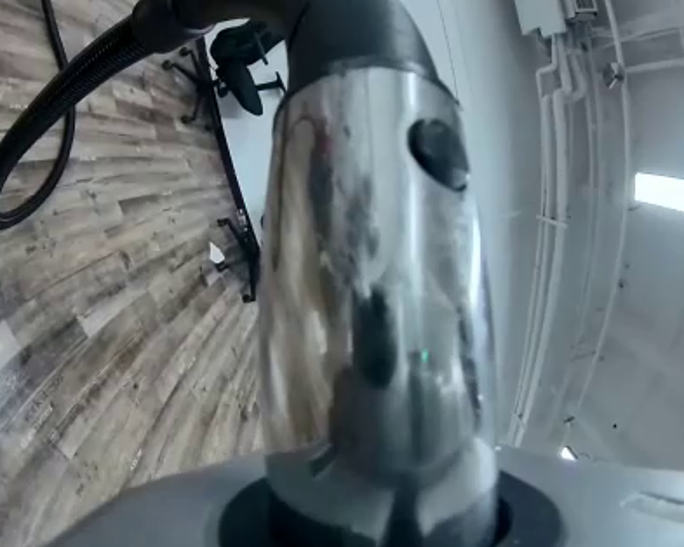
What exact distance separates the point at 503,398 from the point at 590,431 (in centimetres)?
145.0

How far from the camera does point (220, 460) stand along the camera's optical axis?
107.4 cm

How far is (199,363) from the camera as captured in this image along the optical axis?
1.229 metres

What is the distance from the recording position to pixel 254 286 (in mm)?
2129

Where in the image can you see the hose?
(28, 122)

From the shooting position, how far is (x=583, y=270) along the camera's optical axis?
2126 mm

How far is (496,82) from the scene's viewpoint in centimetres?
193.7

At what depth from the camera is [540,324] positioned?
2318mm

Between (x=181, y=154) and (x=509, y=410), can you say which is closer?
(x=181, y=154)

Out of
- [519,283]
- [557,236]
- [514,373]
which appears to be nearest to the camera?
[557,236]

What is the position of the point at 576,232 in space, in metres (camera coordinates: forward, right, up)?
(2.092, 2.362, 0.485)

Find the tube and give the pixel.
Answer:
(371, 263)

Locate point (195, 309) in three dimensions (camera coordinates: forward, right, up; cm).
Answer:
(133.9, -78.4, -17.6)

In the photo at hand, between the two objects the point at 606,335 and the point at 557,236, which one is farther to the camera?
the point at 606,335

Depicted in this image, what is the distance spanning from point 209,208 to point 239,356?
3.339 feet

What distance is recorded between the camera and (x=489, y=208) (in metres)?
2.380

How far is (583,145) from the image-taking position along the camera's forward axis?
69.25 inches

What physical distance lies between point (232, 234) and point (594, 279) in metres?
3.519

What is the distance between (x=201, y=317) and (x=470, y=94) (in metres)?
2.700
